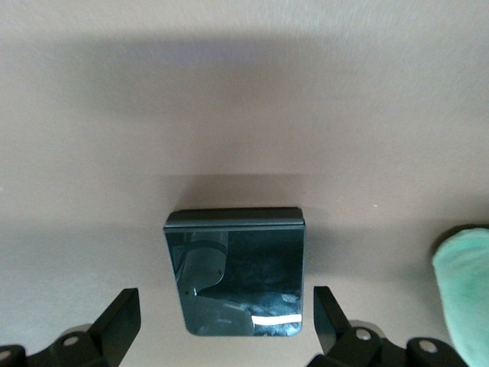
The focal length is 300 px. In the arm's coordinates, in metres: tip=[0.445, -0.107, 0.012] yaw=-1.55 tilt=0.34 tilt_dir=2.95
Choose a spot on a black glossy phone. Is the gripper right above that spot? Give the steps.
Black glossy phone: pixel (237, 267)
Spot straight below the gripper: (226, 292)
Error right in the picture ≈ 0.006 m
Error up in the picture ≈ 0.019 m
Picture right, in the arm's axes = (cos(yaw), sin(yaw)) = (cos(-1.55), sin(-1.55)) = (0.021, -1.000)
Picture up, in the arm's axes = (-sin(yaw), cos(yaw)) = (1.000, 0.021)
Move = error right × picture right + error up × picture up = 0.006 × (0.021, -1.000) + 0.019 × (1.000, 0.021) = (0.019, -0.006) m
New position = tip + move = (0.445, -0.107) + (0.019, -0.006) = (0.464, -0.113) m
Length of the move = √(0.019² + (-0.006)²) = 0.01992 m
Lined up (within 0.02 m)? 0.01992 < 0.02, so yes
